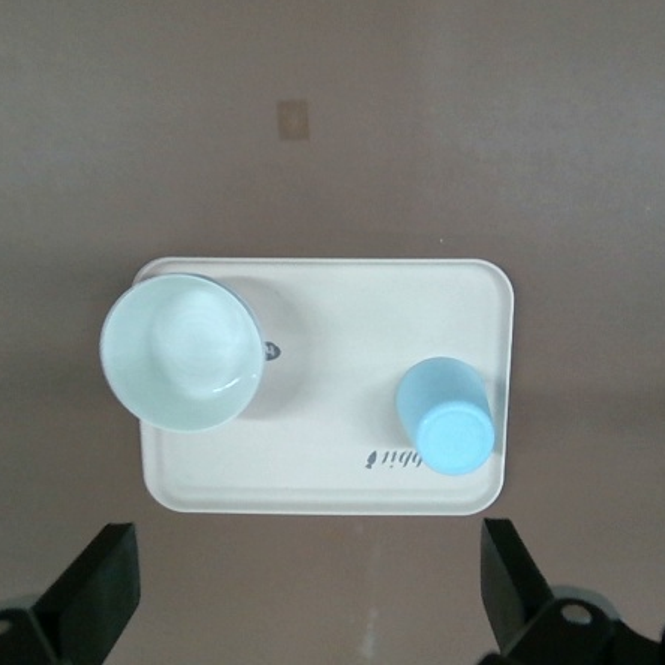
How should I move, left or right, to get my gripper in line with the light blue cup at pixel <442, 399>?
Right

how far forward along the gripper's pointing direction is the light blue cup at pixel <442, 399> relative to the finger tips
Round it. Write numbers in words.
Twenty-five centimetres

